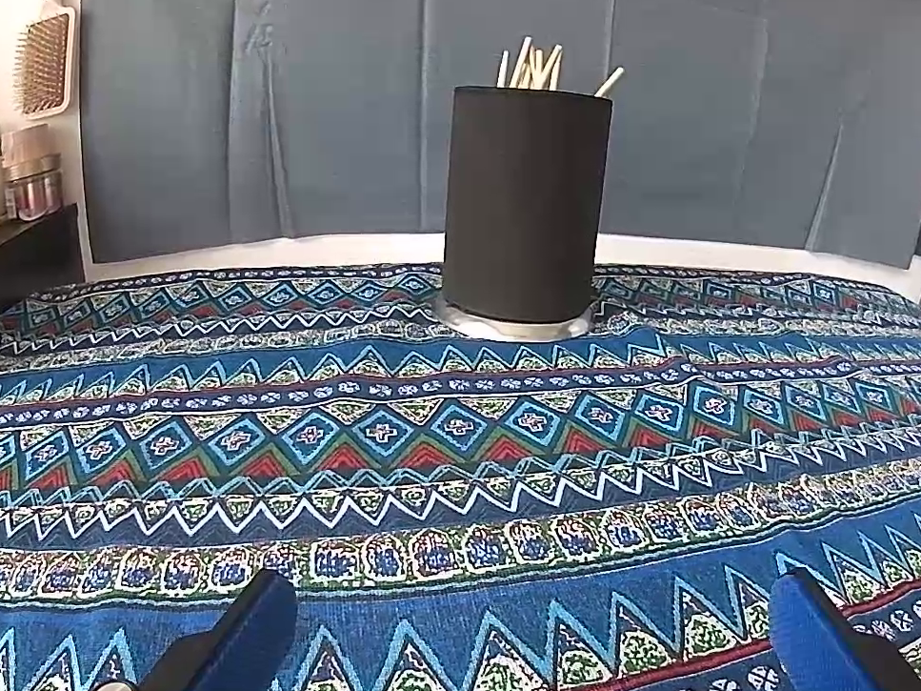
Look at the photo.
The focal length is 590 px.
Prompt: What's the black cylindrical holder located at 528,204's width?
Response: approximately 10.1 cm

Prompt: What is the depth value of the patterned tablecloth located at 437,476?
Response: approximately 24.8 cm

Prompt: Now determine: the black cylindrical holder located at 528,204 or the grey cloth located at 513,28, which is farther from the camera?
Response: the grey cloth

